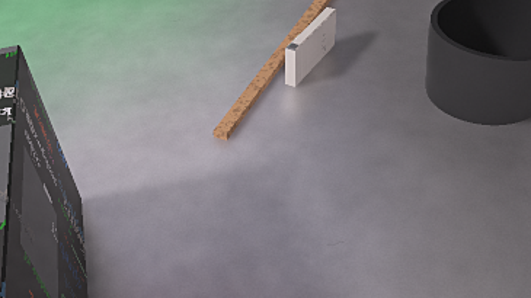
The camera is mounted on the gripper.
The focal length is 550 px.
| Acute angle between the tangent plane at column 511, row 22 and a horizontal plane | 84° |
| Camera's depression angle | 42° |
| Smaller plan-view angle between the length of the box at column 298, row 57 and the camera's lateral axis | 59° |
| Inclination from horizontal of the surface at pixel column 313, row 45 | 89° |
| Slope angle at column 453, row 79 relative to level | 83° |
